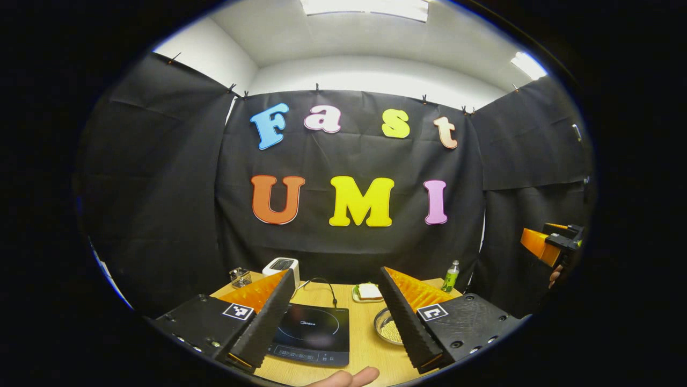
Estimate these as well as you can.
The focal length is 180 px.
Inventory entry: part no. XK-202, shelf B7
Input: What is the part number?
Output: XK-202
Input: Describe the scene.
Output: Black and orange gripper jaws reach in over a wooden table holding a black cooktop, a white appliance, a plate of food, a bowl and a bottle. Behind it, black curtains carry large colourful letters spelling "Fast UMI". Part of a hand shows at the bottom, and another orange and black device is at the right.
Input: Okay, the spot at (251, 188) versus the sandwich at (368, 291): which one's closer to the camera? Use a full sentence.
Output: From the camera's viewpoint, the closer of the spot at (251, 188) and the sandwich at (368, 291) is the sandwich at (368, 291).
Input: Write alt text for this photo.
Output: A fisheye view shows two gripper jaws over a table with kitchen items, in front of a black curtain with colourful letters.
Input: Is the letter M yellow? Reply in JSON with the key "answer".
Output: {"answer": "yes"}
